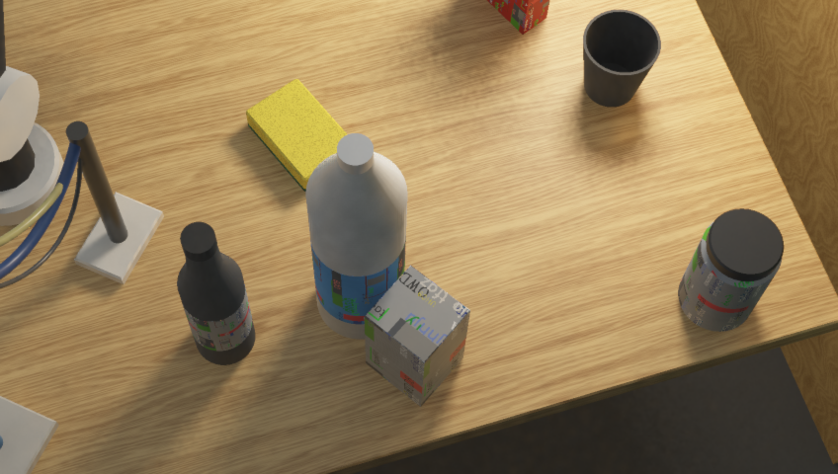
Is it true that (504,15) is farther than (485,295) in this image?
Yes

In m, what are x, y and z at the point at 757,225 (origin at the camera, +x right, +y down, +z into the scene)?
(0.318, -0.011, 1.287)

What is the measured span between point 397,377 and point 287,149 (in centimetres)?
27.8

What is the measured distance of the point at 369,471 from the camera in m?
2.03

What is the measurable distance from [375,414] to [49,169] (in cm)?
42.1

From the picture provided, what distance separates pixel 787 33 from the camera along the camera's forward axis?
6.001 feet

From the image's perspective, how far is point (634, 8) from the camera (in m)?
1.56

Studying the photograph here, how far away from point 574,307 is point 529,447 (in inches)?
27.78

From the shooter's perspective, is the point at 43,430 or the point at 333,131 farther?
the point at 333,131

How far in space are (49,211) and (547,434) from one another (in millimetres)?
1048

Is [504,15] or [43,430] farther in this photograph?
[504,15]

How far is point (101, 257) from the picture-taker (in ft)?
4.56

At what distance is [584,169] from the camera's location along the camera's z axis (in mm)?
1464

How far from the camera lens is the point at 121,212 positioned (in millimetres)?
1411

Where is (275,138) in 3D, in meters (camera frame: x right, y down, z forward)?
(-0.151, -0.103, 1.437)

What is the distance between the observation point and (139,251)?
1397 millimetres

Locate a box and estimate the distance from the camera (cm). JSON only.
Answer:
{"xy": [415, 335], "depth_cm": 124.2}

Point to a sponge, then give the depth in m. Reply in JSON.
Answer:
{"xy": [295, 129], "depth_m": 1.442}

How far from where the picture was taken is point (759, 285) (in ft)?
4.21
